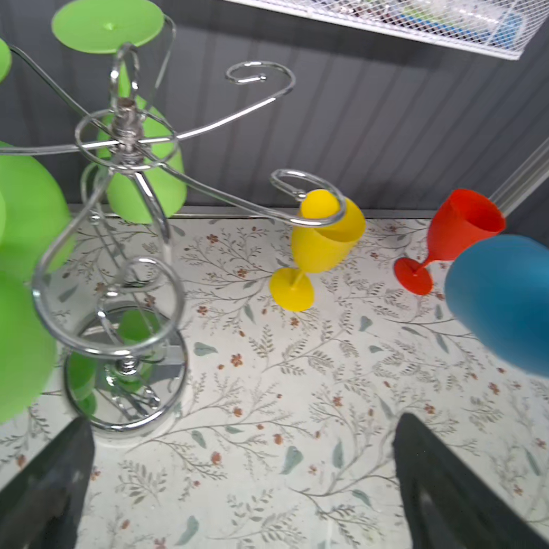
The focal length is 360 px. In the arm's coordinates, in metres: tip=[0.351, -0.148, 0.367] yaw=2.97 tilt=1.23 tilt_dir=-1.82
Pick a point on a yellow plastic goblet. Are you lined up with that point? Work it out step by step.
Yellow plastic goblet: at (325, 239)
Spot straight below the gripper: below the picture
Error right in the picture: about 0.142 m
Error up in the picture: about 0.252 m
Picture right, in the arm's axes = (cos(yaw), sin(yaw)) = (cos(2.97), sin(2.97)) = (-0.985, 0.171)
Picture up, in the arm's axes = (-sin(yaw), cos(yaw)) = (-0.171, -0.985)
Move = error right * picture right + error up * picture up = 0.142 * (-0.985, 0.171) + 0.252 * (-0.171, -0.985) = (-0.183, -0.224) m
Goal = tip + move = (0.351, -0.148) + (-0.183, -0.224) = (0.168, -0.372) m
Length of the move = sqrt((-0.183)^2 + (-0.224)^2) = 0.289 m
Lined up (within 0.02 m)? 0.289 >= 0.02, so no
